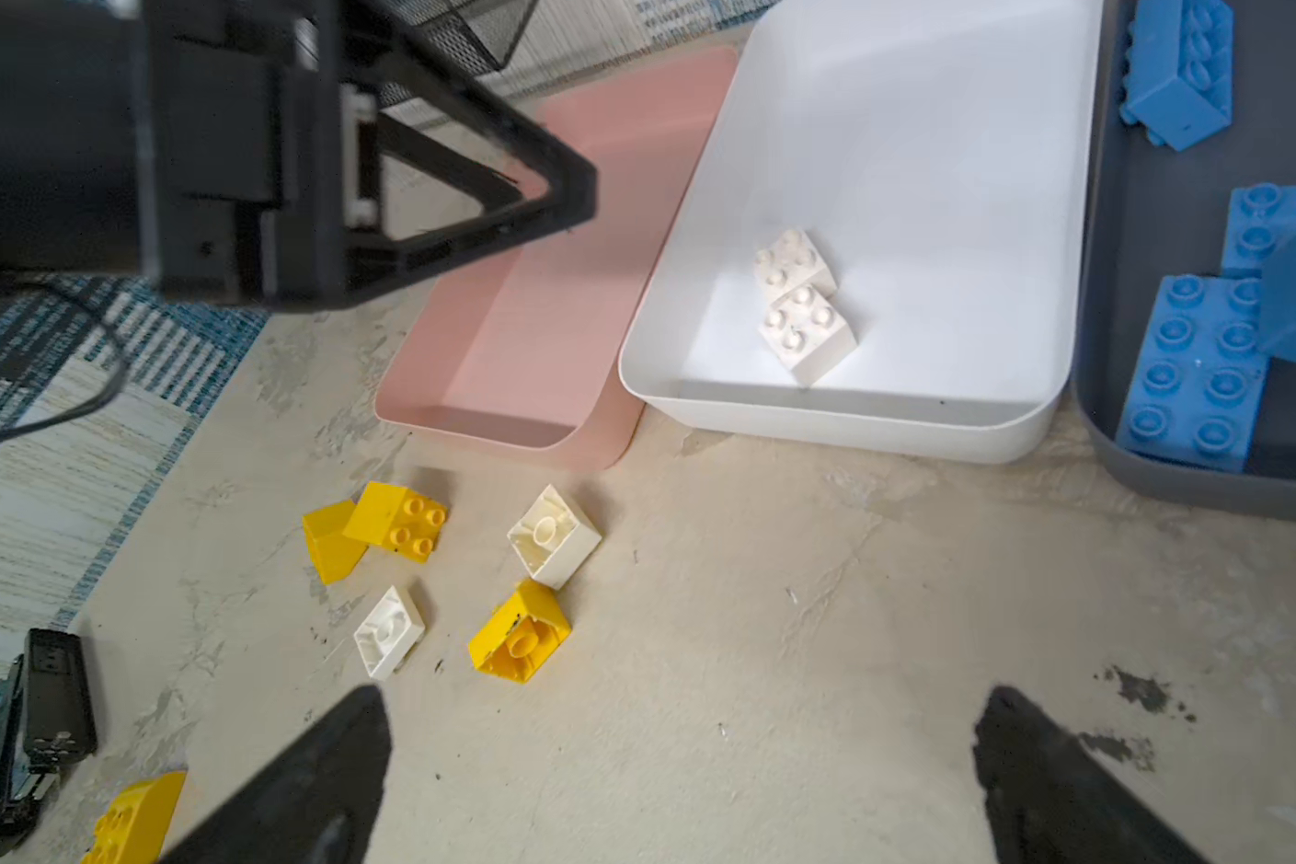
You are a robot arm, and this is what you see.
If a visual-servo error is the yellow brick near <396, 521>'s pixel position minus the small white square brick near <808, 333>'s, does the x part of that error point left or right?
left

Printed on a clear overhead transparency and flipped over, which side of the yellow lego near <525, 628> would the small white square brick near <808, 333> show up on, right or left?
left

